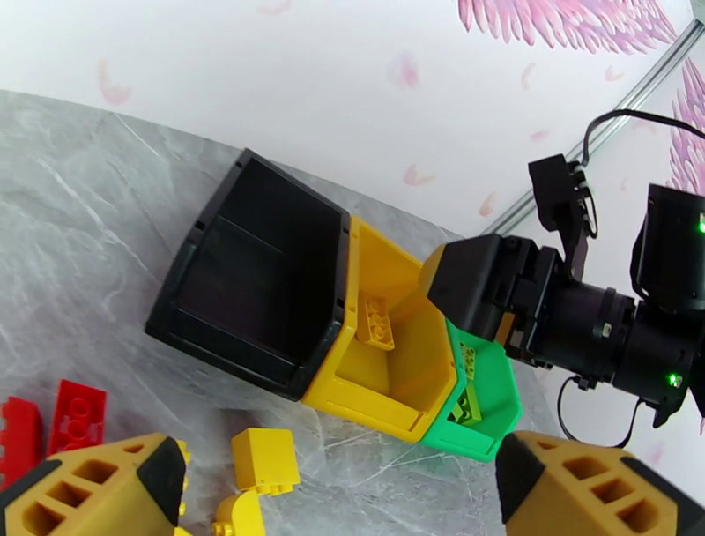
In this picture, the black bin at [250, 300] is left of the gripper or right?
left

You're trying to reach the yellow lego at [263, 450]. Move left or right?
left

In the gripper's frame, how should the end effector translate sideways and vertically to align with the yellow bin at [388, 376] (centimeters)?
right: 4.6; down: 17.4

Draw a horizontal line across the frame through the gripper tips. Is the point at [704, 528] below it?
yes

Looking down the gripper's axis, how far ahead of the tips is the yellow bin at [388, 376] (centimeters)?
22.0

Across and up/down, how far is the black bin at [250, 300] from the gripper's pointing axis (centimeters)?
left: 8.0; down: 8.0

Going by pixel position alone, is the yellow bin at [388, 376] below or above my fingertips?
above

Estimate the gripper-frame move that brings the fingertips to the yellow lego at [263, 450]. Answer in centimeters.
left: 5.1; down: 10.8; forward: 7.8

